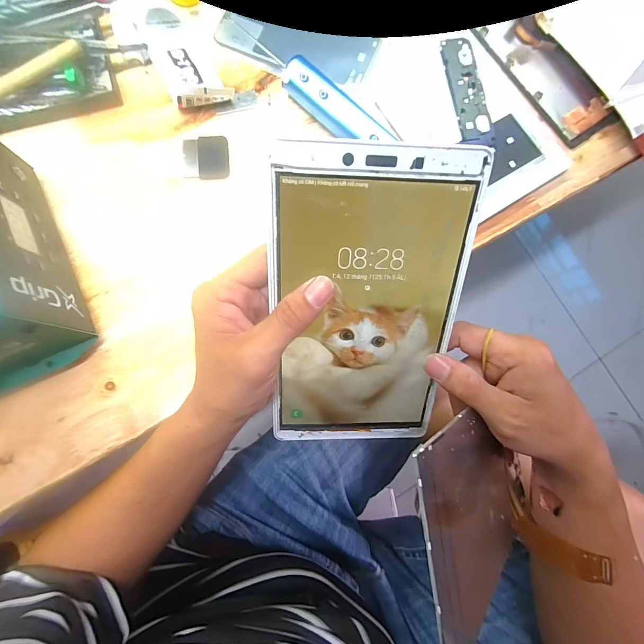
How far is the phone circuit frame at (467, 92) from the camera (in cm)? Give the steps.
Endpoints: (455, 38), (479, 144)
Real size ≈ 10.0 cm
Size in the image = √((479 - 455)² + (144 - 38)²) = 109 px
Focal length ≈ 320 px
Depth = focal length × real size / size in the image = 320 × 10.0 / 109 = 29.4 cm
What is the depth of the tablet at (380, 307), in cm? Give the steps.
Endpoints: (380, 142), (380, 438)
Real size ≈ 19.2 cm
Size in the image = 438 - 142 = 296 px
Depth = focal length × real size / size in the image = 320 × 19.2 / 296 = 20.8 cm
